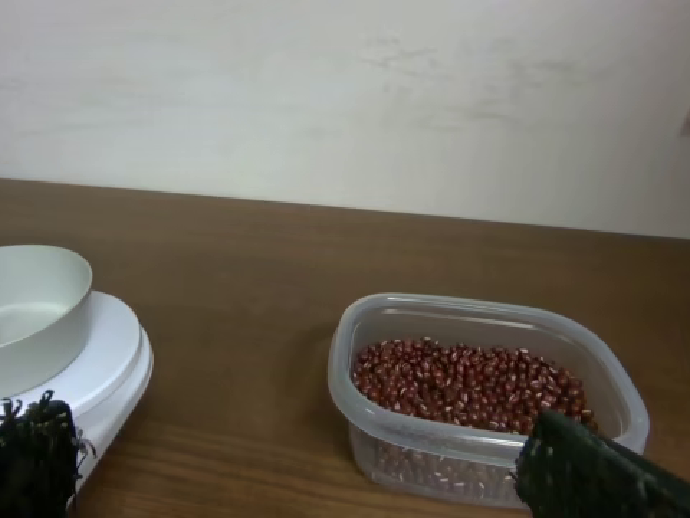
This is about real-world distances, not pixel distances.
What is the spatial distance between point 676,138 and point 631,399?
17.28 inches

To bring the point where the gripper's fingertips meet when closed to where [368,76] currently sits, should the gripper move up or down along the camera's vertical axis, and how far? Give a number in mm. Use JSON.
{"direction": "up", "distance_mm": 249}

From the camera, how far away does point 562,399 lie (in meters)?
0.284

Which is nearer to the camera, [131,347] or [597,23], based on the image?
[131,347]

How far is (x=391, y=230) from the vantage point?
0.580 metres

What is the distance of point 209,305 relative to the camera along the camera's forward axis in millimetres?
414

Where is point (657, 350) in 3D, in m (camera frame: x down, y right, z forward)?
(0.077, 0.263, 0.414)

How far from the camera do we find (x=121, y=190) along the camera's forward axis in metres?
0.633

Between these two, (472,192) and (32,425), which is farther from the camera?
(472,192)

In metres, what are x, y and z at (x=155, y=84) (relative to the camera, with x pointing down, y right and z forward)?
(-0.221, -0.240, 0.571)

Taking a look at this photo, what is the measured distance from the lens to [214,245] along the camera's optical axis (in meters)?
0.514

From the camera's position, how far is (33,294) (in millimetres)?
319

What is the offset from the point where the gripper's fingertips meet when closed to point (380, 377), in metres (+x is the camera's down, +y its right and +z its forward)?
(0.038, 0.029, 0.194)

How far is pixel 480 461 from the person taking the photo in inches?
8.66

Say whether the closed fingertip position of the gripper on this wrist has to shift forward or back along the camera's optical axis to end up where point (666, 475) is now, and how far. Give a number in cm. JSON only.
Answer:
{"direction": "back", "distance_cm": 2.4}

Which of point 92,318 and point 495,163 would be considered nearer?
point 92,318

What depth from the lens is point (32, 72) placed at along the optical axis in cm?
57.2

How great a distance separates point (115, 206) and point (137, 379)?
14.38 inches

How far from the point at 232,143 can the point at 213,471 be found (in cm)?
43.7

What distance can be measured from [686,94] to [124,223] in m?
0.653

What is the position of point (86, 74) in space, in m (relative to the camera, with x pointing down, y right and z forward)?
(-0.237, -0.331, 0.569)

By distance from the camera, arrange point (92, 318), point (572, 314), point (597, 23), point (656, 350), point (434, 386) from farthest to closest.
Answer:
point (597, 23) → point (572, 314) → point (656, 350) → point (92, 318) → point (434, 386)

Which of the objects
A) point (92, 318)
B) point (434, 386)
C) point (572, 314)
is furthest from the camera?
point (572, 314)

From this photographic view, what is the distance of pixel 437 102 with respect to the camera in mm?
561

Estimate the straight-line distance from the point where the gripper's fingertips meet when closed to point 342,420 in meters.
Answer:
0.231

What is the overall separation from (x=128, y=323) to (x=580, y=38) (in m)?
0.531

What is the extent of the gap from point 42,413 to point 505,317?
28.2 centimetres
